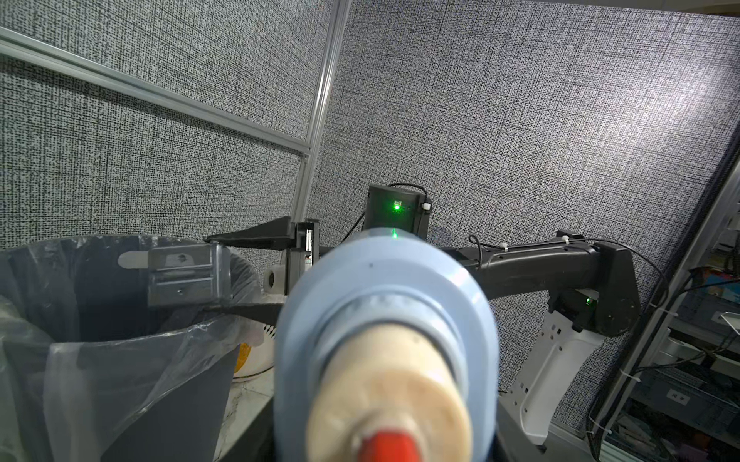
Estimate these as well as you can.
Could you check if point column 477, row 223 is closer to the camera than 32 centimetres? No.
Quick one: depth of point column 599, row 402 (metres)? I'd say 0.615 metres.
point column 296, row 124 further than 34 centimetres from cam Yes.
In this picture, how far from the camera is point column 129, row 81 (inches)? Close to 16.1 inches.
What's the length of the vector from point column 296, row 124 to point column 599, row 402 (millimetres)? Around 1060 millimetres, point to point.
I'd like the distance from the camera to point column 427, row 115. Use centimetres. Depth: 72.3 centimetres.
